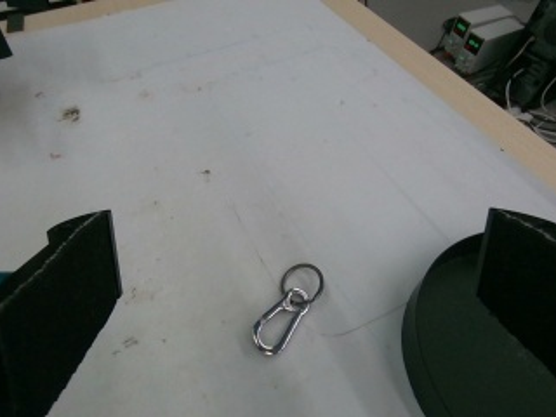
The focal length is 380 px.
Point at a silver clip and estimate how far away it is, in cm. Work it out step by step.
Position in the image: (292, 306)
Edge pixels: (258, 346), (309, 296)
Apparent span = √((309 - 258)² + (346 - 296)²) = 71 px
Actual span ≈ 4.5 cm
Distance = focal length · actual span / apparent span = 380 · 4.5 / 71 = 24.1 cm
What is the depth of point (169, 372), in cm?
22.4
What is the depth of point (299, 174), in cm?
31.6
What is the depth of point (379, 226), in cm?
28.5
